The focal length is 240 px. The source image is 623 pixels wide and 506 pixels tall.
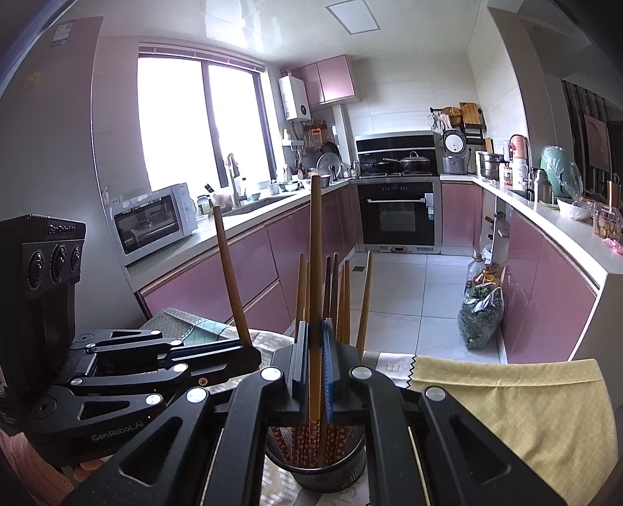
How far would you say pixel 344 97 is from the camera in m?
2.117

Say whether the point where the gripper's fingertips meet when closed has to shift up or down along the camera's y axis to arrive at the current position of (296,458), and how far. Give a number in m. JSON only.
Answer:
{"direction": "down", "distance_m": 0.122}

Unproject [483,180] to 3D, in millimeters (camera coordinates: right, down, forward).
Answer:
(1311, -684, 1407)

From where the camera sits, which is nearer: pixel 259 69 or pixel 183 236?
pixel 183 236

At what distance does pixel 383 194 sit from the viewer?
219.2 centimetres

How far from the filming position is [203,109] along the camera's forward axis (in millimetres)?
1443

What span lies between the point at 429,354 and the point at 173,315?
1232 mm

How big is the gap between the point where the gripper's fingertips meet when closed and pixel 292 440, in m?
0.125

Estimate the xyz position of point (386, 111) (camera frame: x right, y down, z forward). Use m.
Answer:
(0.841, -1.821, 2.217)

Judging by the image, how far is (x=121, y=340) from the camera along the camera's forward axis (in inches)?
4.72

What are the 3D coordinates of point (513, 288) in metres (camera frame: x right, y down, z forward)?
(1.008, 0.094, 0.884)

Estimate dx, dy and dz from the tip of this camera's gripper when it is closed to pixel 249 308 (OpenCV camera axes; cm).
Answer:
(-30.9, 15.3, 98.6)

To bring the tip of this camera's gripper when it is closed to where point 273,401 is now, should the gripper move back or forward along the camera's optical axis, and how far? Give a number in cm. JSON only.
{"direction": "back", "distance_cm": 5.8}

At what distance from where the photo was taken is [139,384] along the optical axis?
80 mm

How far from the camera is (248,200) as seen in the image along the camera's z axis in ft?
5.780

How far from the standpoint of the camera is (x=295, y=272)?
1.503 meters

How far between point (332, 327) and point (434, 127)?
2.828m

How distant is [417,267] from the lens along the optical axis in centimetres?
206.4

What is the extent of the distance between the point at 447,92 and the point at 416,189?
1339 millimetres

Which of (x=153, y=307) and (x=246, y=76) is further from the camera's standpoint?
(x=246, y=76)

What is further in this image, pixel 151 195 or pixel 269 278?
pixel 269 278

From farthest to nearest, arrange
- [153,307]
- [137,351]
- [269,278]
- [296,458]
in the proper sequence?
1. [269,278]
2. [153,307]
3. [296,458]
4. [137,351]

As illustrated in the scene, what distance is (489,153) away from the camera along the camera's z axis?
4.402 feet

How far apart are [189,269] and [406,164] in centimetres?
213.2

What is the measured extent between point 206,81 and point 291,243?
1602mm

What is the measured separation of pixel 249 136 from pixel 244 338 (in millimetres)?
2361

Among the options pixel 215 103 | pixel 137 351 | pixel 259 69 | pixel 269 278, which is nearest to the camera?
pixel 137 351
